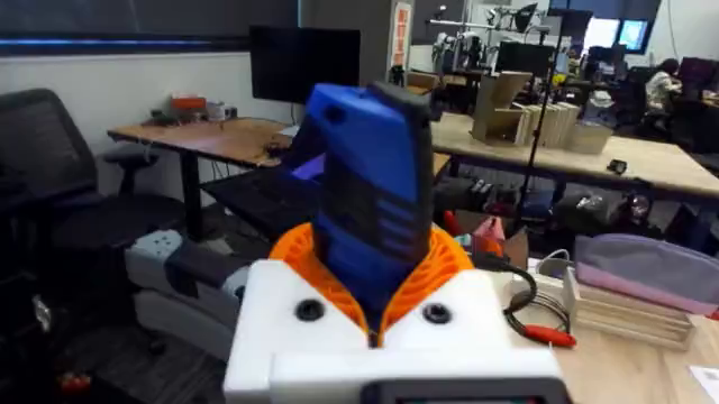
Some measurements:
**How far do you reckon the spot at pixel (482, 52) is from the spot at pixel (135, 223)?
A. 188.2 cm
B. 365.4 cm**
B

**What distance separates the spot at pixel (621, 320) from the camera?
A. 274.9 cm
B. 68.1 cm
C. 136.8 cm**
B

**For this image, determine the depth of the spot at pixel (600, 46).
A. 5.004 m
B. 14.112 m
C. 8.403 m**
A

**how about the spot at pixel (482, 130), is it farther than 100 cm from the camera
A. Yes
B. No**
A

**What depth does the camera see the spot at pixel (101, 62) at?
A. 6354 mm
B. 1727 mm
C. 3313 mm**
B

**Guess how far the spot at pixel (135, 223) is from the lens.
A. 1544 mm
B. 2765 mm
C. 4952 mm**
A

